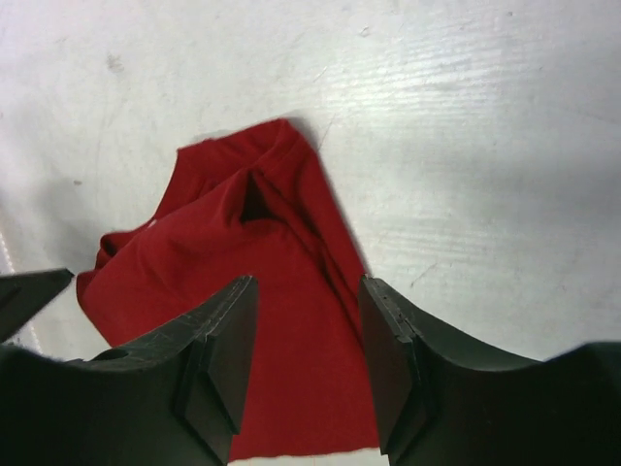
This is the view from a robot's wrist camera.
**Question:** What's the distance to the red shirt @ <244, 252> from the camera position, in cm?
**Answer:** 25.6 cm

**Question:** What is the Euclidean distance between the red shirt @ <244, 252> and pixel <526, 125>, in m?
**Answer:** 0.177 m

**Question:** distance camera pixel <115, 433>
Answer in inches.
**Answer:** 2.0 in

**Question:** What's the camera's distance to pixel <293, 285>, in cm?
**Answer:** 25.4 cm

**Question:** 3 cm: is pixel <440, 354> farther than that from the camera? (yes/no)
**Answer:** yes

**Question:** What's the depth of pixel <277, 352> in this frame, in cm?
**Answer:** 27.4 cm

